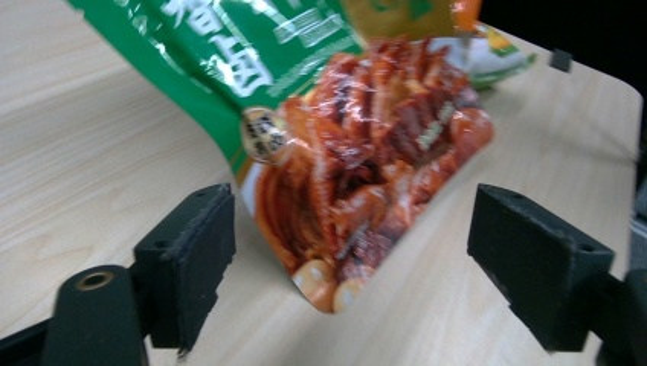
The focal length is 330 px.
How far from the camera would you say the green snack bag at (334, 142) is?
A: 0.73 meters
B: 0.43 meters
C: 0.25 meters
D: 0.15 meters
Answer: D
